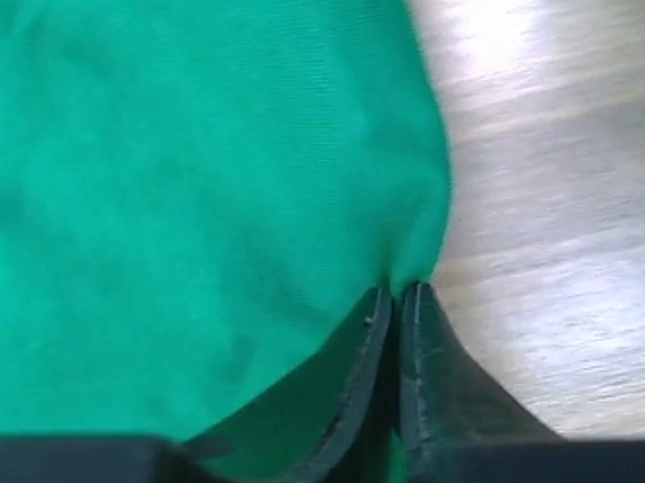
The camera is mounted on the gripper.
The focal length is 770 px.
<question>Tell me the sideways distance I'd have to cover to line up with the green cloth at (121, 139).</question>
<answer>left by 0.053 m</answer>
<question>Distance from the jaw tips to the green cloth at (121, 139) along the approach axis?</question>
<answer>about 0.023 m</answer>
